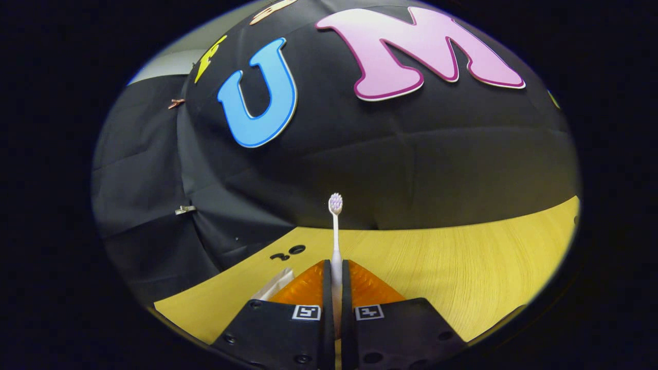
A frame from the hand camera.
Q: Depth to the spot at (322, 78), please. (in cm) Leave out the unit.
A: 25.6
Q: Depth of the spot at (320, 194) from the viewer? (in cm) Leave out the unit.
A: 41.1
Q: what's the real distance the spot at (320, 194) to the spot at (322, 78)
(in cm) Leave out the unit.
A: 30.4
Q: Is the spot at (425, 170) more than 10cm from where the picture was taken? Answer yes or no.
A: Yes
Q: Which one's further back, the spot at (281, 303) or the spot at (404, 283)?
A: spot at (404, 283)
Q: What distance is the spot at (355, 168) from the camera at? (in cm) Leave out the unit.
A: 32.9
